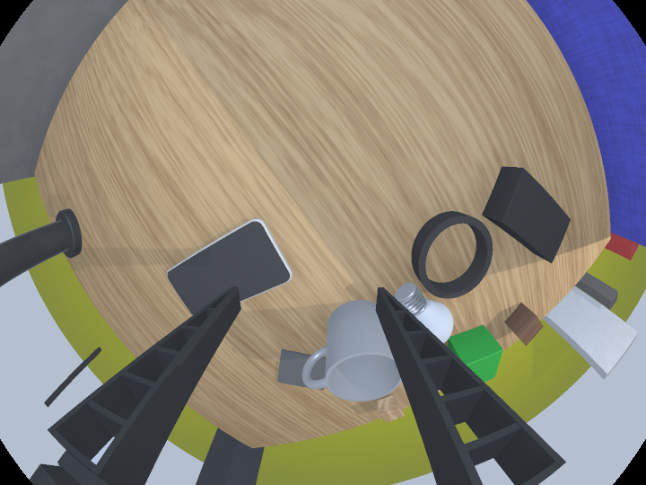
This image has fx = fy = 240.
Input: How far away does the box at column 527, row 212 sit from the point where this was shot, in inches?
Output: 7.0
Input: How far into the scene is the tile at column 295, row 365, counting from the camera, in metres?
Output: 0.289
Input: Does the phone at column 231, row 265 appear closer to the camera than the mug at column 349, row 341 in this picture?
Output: nope
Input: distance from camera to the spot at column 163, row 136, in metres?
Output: 0.210
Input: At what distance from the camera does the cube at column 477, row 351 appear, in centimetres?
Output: 22.6
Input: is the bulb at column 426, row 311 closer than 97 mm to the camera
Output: nope
